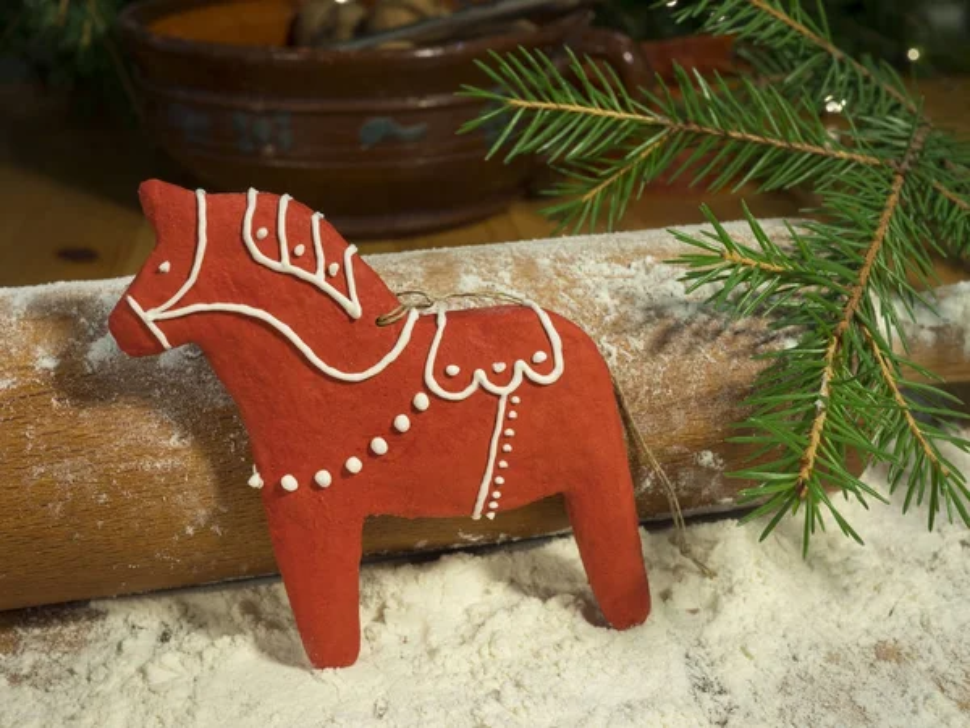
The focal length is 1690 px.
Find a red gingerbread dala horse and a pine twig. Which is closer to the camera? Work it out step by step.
Red gingerbread dala horse: at (382, 400), depth ≈ 32.1 cm
Pine twig: at (695, 131), depth ≈ 36.9 cm
Depths: 32.1 < 36.9
Closer to the camera: red gingerbread dala horse
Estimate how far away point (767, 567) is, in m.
0.362
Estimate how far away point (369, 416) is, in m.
0.322
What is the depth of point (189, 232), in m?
0.309
